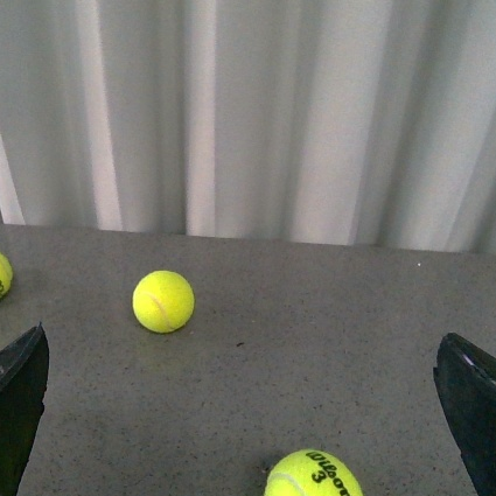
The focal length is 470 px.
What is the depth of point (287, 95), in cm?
62.3
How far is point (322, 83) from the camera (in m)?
0.591
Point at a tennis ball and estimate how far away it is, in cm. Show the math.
Location: (308, 483)
Endpoints: (267, 481), (356, 481)
Size in pixels = 356 - 267 = 89 px
Actual size: about 6.0 cm
Depth = focal length * actual size / size in pixels = 470 * 6.0 / 89 = 31.7 cm
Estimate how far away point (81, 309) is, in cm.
55.9
